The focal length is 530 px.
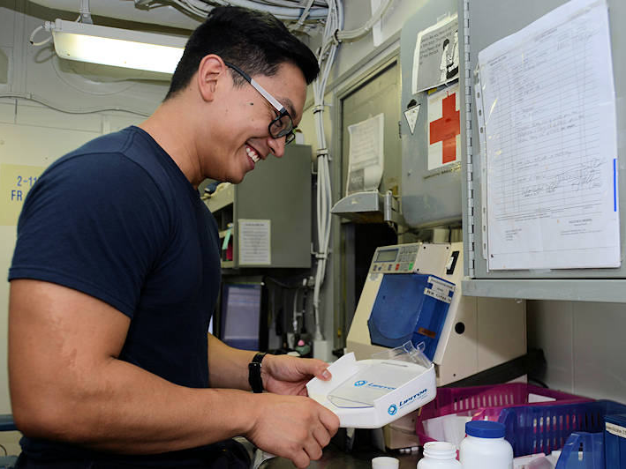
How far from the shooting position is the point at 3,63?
131 inches

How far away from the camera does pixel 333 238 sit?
265cm

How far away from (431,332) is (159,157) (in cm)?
83

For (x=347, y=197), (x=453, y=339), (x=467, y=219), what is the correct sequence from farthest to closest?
(x=347, y=197) > (x=453, y=339) > (x=467, y=219)

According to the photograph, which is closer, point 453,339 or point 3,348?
point 453,339

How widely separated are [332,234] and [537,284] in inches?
68.5

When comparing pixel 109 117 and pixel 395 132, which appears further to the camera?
pixel 109 117

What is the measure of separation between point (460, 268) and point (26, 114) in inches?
126

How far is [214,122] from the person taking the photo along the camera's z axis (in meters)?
1.06

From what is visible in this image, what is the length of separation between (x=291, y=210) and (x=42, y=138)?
6.28 feet

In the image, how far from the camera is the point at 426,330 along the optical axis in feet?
4.62

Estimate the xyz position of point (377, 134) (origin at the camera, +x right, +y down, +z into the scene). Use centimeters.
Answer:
(27, -42, 224)

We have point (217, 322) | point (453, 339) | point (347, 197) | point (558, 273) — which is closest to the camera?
point (558, 273)

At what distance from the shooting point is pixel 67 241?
72 cm

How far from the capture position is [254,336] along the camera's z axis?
2.94 meters

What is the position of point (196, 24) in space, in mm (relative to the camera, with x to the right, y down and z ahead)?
(-617, -1115, 2810)

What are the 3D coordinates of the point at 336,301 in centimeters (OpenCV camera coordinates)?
(12, 32, 258)

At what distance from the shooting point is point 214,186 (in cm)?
343

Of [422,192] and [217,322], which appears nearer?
[422,192]

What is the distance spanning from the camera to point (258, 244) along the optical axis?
107 inches

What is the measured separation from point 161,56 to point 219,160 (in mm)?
1948

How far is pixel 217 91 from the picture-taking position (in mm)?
1066

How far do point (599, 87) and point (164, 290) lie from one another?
30.5 inches
